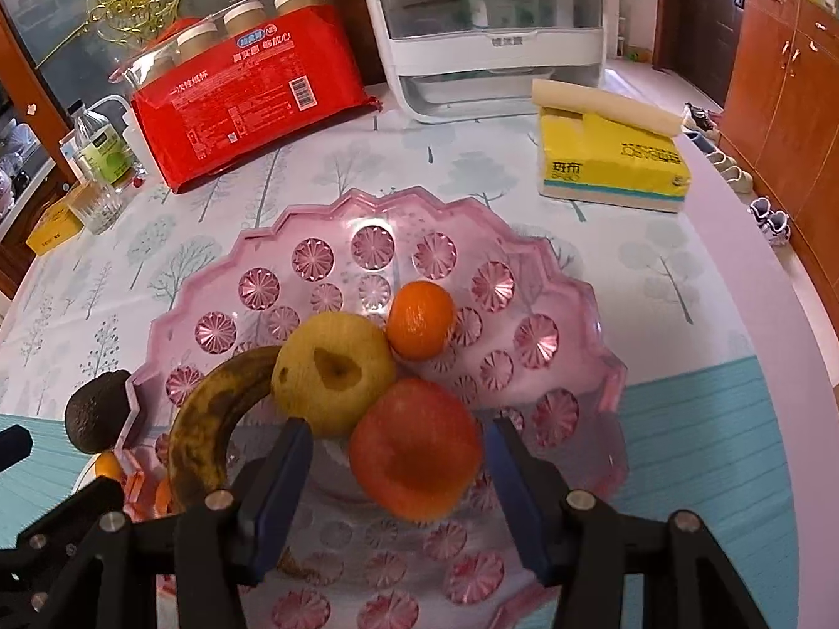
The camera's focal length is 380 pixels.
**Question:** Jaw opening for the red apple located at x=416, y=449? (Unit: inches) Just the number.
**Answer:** 2.3

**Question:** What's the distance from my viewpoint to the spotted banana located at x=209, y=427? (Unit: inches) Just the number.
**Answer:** 7.5

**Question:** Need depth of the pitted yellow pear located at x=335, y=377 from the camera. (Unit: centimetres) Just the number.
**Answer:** 19.5

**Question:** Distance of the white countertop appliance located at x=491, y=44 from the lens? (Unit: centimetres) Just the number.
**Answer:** 29.4

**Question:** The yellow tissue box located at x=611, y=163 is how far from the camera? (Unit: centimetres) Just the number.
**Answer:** 25.3

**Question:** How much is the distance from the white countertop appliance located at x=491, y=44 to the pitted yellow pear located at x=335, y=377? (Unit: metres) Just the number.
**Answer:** 0.341

